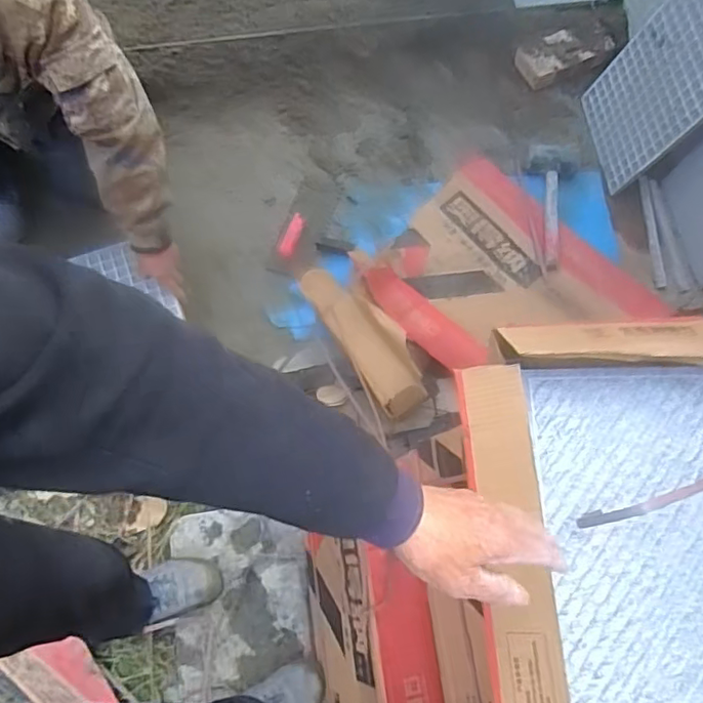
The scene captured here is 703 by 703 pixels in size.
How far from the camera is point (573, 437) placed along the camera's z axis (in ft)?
2.196

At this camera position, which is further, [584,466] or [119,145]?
[119,145]

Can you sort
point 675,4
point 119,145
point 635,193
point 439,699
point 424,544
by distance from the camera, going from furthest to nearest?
point 635,193, point 675,4, point 119,145, point 439,699, point 424,544

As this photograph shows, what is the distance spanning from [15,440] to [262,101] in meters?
1.501

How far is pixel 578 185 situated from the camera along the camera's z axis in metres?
1.481

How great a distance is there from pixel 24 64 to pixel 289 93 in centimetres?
80.2

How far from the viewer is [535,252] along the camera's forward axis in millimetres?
1440

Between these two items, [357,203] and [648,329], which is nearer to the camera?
[648,329]

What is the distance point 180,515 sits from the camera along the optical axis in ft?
4.276

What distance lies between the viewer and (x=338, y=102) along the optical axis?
1617mm

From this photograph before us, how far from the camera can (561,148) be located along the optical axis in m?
1.499

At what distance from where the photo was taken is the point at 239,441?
0.358 metres

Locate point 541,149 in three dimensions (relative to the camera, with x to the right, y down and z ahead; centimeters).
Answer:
(47.8, -50.9, 150.4)

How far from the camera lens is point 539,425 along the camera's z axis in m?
0.671

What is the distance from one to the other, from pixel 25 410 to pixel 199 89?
1.515 metres

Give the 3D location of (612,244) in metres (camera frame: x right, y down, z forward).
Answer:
(0.631, -0.259, 1.446)

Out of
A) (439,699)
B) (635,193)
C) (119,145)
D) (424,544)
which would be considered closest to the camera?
(424,544)

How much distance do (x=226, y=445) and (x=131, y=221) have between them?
0.899m

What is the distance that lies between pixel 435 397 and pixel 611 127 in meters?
0.796

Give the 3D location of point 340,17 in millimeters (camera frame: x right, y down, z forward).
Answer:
(-29, -901, 1615)

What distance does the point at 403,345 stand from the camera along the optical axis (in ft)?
4.447

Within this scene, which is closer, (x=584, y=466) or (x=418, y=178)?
(x=584, y=466)

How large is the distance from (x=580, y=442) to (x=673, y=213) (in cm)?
105.4
